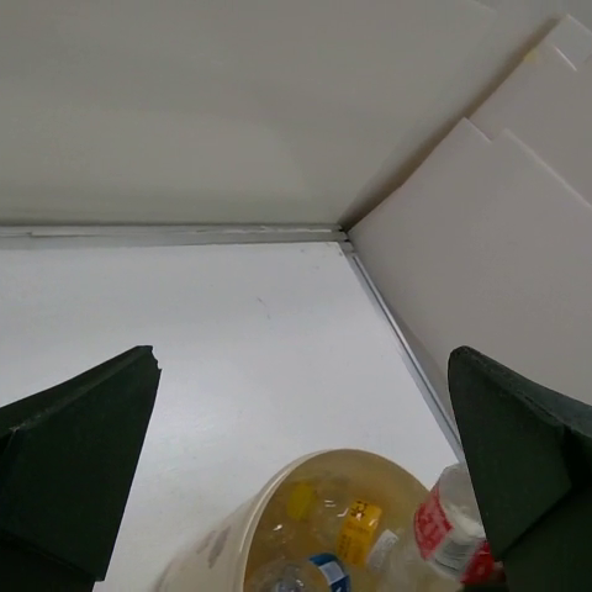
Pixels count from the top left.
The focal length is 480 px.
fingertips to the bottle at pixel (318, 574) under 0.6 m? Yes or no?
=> yes
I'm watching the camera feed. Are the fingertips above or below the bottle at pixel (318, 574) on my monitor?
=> above
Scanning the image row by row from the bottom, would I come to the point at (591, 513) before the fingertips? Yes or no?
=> yes
